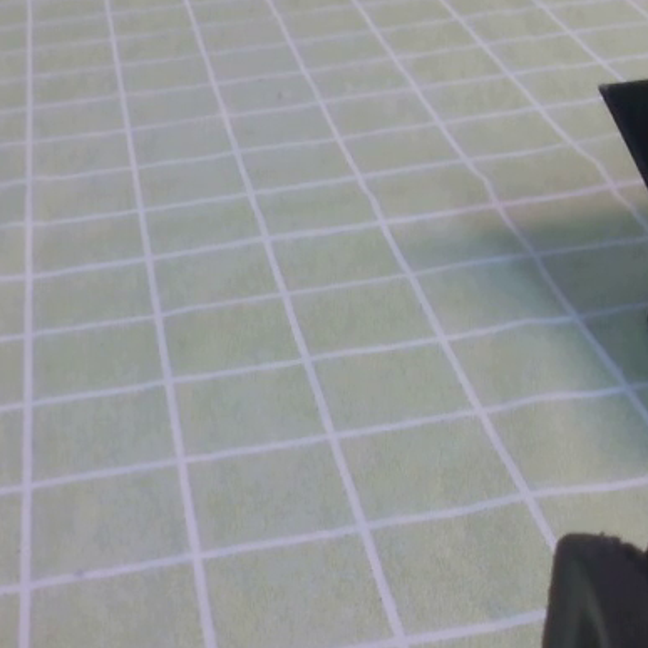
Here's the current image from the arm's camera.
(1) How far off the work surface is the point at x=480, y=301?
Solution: It's 0.0 in up.
